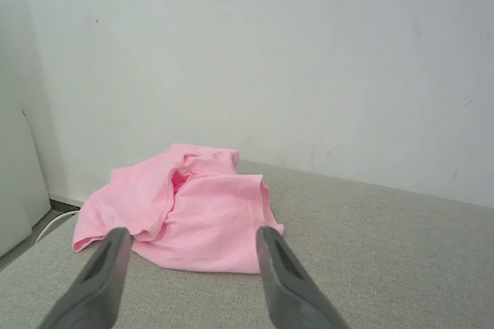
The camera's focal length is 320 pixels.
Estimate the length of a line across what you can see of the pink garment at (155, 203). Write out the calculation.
Real size ≈ 23.0 cm
Endpoints: (89, 197), (273, 216)
Apparent size = sqrt((273 - 89)^2 + (216 - 197)^2) = 185 px
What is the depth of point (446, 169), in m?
0.595
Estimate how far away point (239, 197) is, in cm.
34.6
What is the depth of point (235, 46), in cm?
64.0
